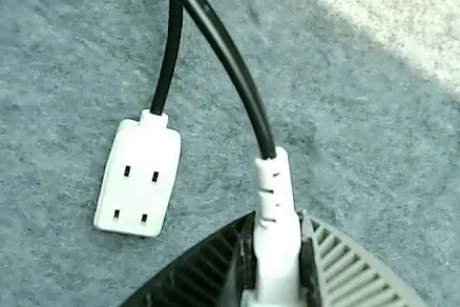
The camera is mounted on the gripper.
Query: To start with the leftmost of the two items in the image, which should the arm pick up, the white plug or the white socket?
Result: The white socket
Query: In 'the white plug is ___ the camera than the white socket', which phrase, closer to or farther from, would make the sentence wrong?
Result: Farther from
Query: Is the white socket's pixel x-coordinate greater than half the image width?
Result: No
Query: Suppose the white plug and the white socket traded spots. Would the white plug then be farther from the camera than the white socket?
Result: Yes
